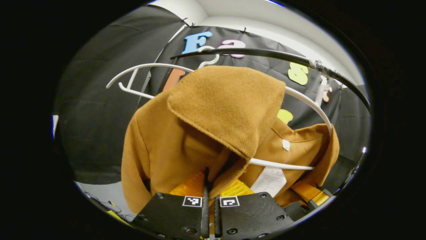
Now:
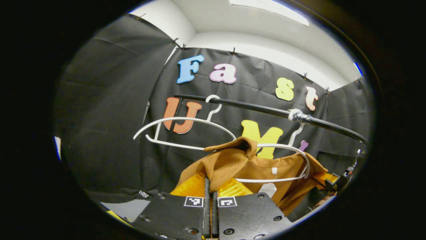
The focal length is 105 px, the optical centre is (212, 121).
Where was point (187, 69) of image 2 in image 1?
[193, 43]
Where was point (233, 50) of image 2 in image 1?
[244, 29]
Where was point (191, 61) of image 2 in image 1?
[198, 36]
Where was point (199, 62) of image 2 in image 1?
[206, 37]
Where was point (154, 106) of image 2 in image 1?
[156, 77]
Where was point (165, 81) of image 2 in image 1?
[169, 54]
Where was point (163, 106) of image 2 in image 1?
[165, 77]
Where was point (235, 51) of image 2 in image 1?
[246, 31]
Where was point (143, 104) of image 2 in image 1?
[144, 75]
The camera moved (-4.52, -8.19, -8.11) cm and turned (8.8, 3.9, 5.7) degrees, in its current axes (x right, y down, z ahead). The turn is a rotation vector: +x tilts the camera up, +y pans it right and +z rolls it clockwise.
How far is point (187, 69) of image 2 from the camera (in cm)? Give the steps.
Same point in image 1: (193, 43)
Lens distortion: too large to triangulate
Estimated depth ≈ 77.3 cm
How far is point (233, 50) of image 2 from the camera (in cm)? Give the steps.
Same point in image 1: (244, 29)
Lens distortion: too large to triangulate
Estimated depth ≈ 78.7 cm
